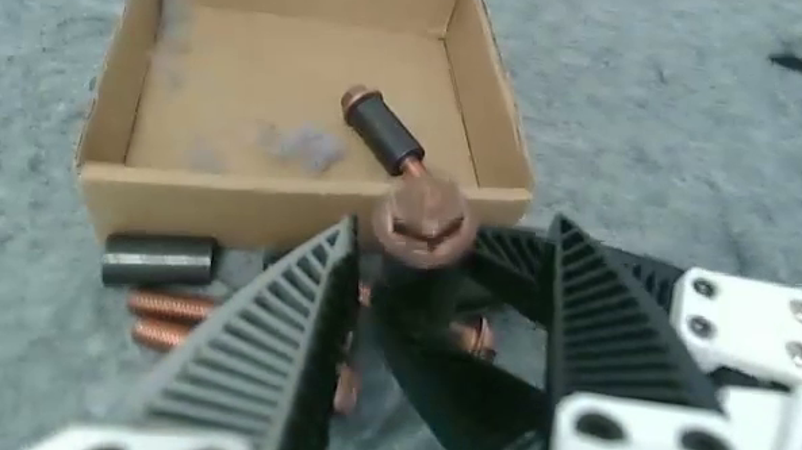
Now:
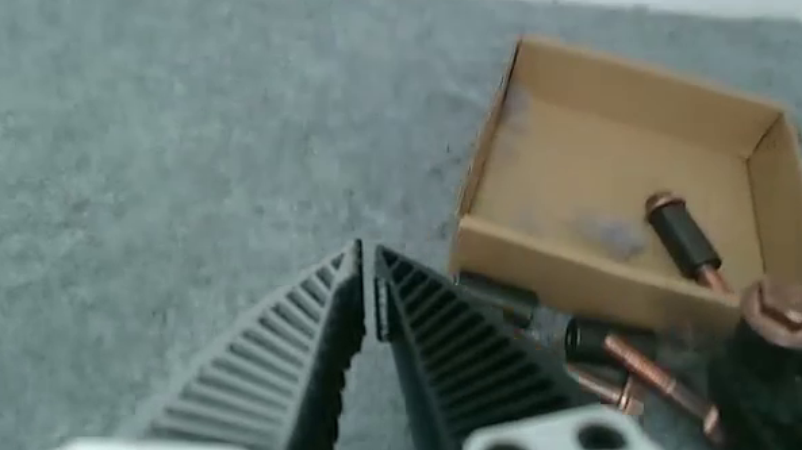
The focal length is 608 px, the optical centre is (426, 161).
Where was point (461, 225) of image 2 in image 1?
[83, 178]
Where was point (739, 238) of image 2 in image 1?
[443, 119]
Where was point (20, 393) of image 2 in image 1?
out of view
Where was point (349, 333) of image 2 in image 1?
on the gripper
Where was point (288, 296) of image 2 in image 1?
on the gripper
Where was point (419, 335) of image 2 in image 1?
on the gripper
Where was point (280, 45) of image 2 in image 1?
out of view
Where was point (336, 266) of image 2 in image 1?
on the gripper
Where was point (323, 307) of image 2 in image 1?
on the gripper
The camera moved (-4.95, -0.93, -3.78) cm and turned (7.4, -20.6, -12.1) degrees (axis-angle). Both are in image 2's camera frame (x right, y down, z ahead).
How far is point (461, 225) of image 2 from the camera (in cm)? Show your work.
Match in image 1: (83, 178)
Lens distortion: small
Corrected for the turn = (83, 178) rotated by (-7.4, 20.6, 12.1) degrees = (325, 208)
Parallax in x = 325 - 461 = -136 px
Pixels from centre = 325 - 426 = -101 px
Depth = (focal length * move right - pixels from centre * move ahead) / parallax = (608 * (-4.95) - (-101) * (-3.78)) / (-136) = (-3009.6 - 381.78) / (-136) = -3391.38 / (-136) = 24.9 cm
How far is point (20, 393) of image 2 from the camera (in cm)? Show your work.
Match in image 1: out of view, so can't triangulate
Estimated depth ≈ 23.3 cm
